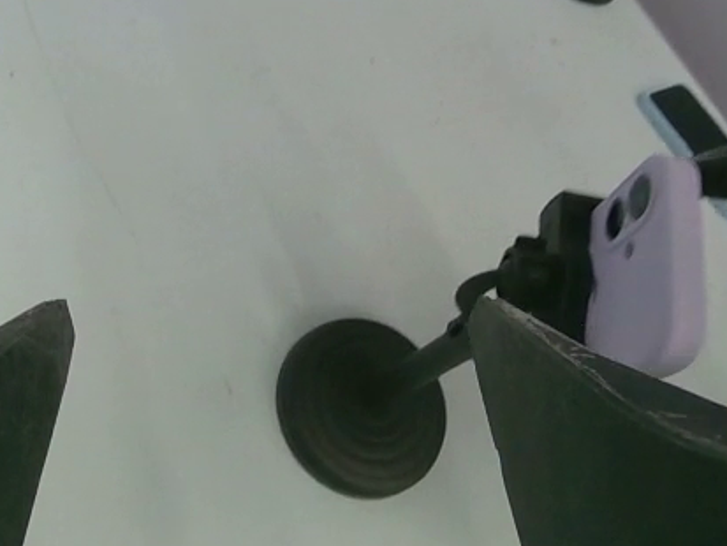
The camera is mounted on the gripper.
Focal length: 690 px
**Coming at the lilac-cased smartphone from the side nearest the gripper: is that from the right or left in the image?
Options: right | left**
left

**If this photo were rotated 90 degrees clockwise, would the lilac-cased smartphone end up nearer the top or bottom?
Options: top | bottom**
bottom

